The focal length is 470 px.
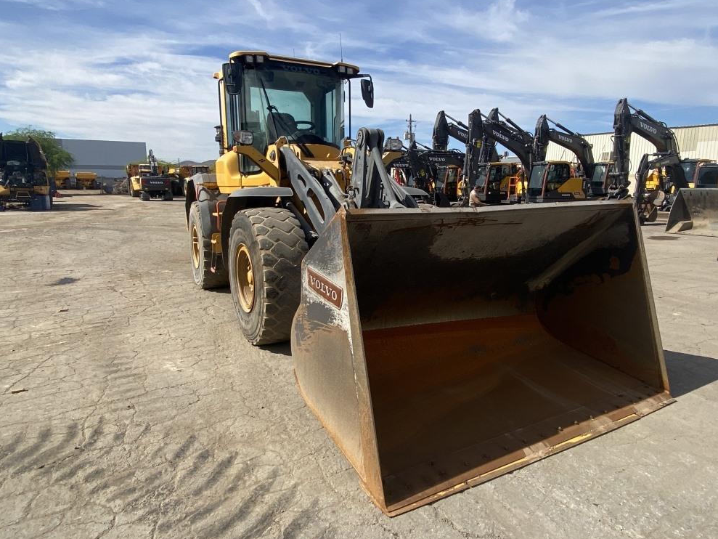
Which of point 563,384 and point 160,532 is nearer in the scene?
point 160,532

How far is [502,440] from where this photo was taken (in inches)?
107

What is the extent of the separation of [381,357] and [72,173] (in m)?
71.0

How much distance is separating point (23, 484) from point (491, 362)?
2952mm

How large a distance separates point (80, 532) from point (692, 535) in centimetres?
267

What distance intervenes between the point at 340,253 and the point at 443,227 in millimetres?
799

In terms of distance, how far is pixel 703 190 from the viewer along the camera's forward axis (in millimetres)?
12172

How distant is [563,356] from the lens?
3.73 meters

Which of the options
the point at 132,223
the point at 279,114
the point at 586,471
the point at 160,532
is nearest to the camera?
the point at 160,532

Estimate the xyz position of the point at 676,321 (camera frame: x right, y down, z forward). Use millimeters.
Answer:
(3453, 563, 5156)

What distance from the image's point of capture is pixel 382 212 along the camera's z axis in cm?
256

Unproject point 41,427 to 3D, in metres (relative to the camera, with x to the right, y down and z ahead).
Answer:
(-1.95, 0.97, 2.91)

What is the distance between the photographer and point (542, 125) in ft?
61.7

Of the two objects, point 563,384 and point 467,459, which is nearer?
point 467,459

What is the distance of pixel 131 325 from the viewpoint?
16.0ft

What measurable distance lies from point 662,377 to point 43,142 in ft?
200

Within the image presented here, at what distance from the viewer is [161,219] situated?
17.1m

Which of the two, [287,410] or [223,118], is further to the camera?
[223,118]

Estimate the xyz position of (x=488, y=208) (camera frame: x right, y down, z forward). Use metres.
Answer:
(0.81, -0.38, 2.97)

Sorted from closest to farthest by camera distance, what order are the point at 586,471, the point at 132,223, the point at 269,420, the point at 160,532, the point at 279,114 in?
the point at 160,532
the point at 586,471
the point at 269,420
the point at 279,114
the point at 132,223

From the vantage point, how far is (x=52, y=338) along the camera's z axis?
4454 millimetres

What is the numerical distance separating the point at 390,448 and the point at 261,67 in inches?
168

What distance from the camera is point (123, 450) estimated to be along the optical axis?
106 inches
